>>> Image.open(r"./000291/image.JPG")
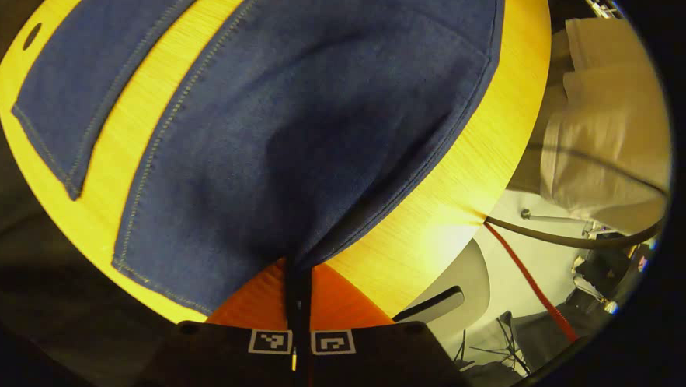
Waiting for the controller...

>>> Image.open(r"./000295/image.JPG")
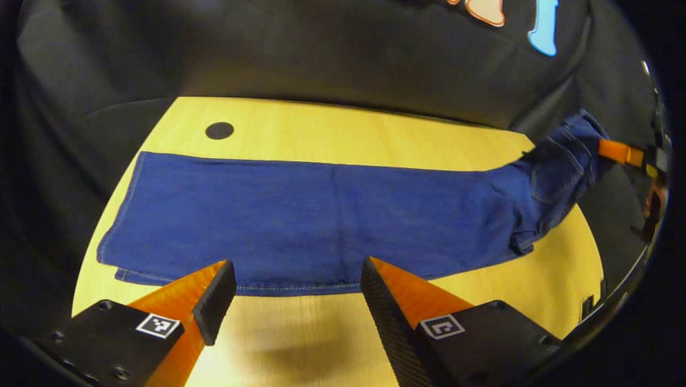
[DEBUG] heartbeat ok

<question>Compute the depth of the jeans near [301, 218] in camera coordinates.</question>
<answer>about 31 cm</answer>
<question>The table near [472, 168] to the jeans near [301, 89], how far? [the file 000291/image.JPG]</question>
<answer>about 16 cm</answer>
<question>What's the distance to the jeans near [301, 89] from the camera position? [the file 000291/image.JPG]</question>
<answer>about 17 cm</answer>
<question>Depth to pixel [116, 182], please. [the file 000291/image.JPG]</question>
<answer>about 17 cm</answer>
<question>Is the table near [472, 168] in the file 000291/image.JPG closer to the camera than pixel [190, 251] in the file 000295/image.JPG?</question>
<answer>yes</answer>
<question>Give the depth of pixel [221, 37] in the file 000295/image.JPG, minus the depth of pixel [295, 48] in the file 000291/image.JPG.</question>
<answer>16 cm</answer>
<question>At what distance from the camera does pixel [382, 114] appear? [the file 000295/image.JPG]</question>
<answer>about 53 cm</answer>
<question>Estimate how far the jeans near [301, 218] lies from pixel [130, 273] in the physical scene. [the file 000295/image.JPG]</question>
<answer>about 23 cm</answer>
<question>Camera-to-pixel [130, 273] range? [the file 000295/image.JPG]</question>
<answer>about 19 cm</answer>
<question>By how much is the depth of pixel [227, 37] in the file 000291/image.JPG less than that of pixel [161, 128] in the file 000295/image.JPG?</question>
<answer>20 cm</answer>
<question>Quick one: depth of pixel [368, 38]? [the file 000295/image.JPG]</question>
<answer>about 37 cm</answer>
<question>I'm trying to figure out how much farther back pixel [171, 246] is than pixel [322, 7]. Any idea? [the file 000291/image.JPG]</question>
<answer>about 3 cm</answer>
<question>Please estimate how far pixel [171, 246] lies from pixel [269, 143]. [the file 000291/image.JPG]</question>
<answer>about 14 cm</answer>
